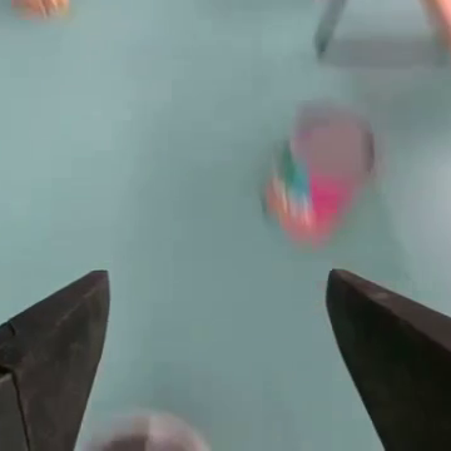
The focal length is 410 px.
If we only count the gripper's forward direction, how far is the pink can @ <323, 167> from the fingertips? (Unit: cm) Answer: roughly 17.4 centimetres
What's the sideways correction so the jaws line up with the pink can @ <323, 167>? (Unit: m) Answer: right: 0.079 metres
